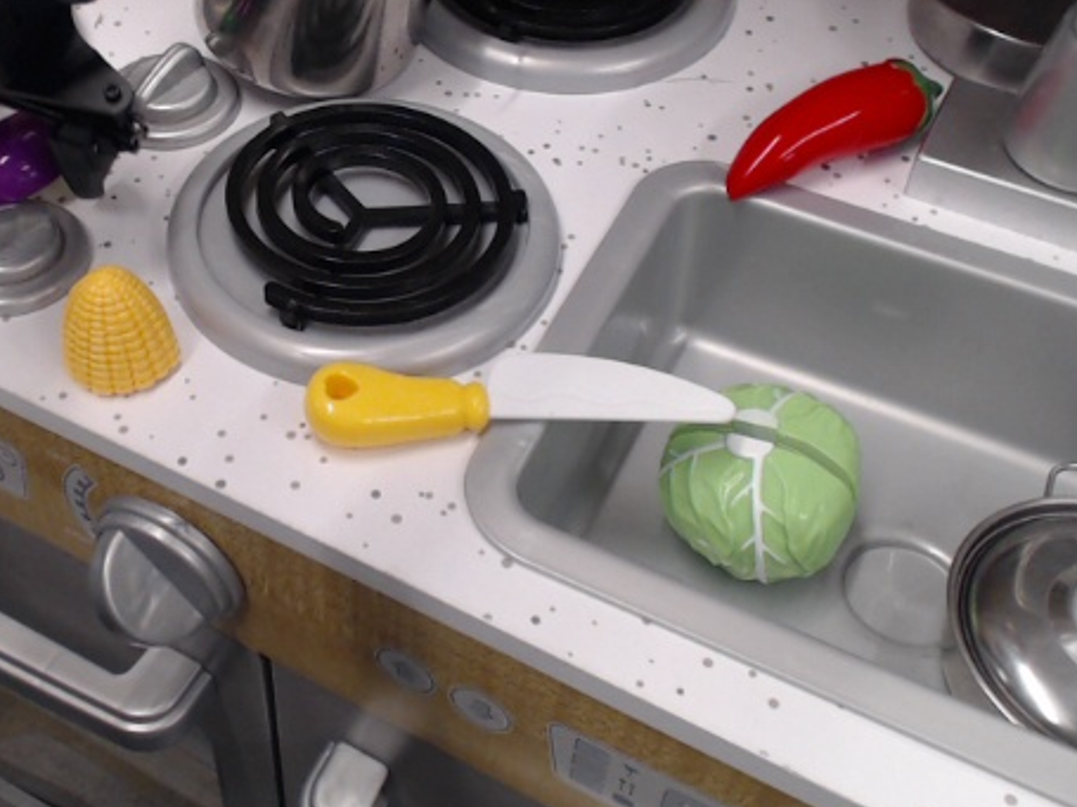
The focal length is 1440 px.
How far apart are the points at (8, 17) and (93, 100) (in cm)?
3.6
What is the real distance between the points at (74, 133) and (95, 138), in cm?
0.8
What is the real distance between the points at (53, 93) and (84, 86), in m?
0.010
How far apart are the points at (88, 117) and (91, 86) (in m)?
0.012
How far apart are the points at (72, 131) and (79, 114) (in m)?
0.006
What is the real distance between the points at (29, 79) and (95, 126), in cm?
2.6
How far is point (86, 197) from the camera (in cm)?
50.1
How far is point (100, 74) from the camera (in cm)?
45.2
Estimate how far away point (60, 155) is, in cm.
47.2
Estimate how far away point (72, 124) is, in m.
0.461
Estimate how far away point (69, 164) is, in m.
0.475
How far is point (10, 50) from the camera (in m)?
0.445
